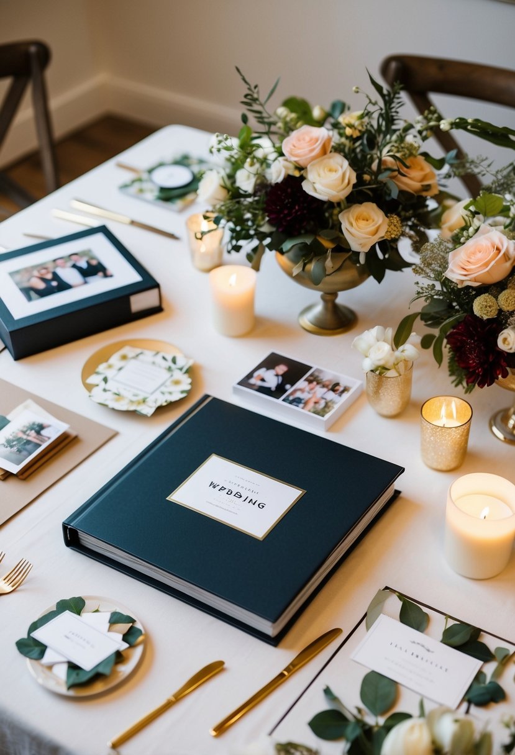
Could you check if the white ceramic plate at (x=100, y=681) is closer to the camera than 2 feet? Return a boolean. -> False
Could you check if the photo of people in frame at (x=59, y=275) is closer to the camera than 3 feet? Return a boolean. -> False
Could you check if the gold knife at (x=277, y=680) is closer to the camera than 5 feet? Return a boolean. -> True
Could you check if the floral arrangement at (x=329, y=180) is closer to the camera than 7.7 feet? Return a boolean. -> True
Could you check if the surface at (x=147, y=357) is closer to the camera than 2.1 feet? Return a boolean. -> False
